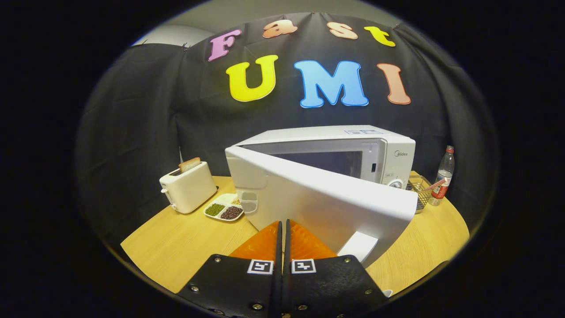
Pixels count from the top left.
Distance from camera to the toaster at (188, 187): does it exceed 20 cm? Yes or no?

yes

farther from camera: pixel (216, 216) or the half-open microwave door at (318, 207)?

pixel (216, 216)

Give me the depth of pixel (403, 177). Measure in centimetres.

22.1 cm

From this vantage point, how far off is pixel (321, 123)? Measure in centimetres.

65.6 cm

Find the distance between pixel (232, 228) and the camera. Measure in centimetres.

35.2 cm

